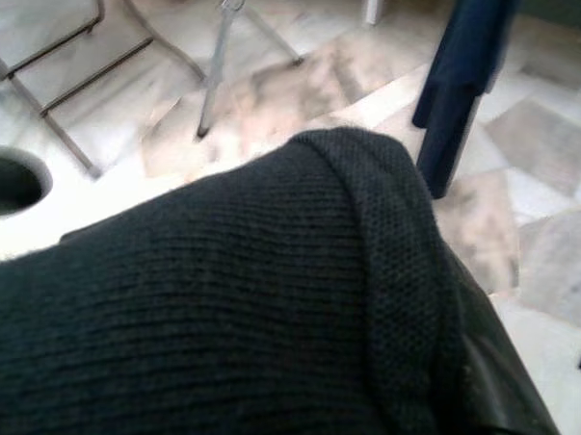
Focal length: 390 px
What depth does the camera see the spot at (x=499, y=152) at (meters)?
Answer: Relative to the camera, the spot at (x=499, y=152) sits at a depth of 1.002 metres.
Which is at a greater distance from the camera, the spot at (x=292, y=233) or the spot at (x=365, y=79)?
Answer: Of the spot at (x=292, y=233) and the spot at (x=365, y=79), the one sitting further away is the spot at (x=365, y=79).
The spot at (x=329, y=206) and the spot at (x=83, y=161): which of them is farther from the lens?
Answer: Looking at the spot at (x=329, y=206) and the spot at (x=83, y=161), the one further back is the spot at (x=83, y=161).
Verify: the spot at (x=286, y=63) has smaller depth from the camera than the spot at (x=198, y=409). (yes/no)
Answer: no
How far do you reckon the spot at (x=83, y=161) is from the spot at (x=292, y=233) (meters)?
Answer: Measured in 3D, the distance from the spot at (x=83, y=161) to the spot at (x=292, y=233) is 1.175 metres.
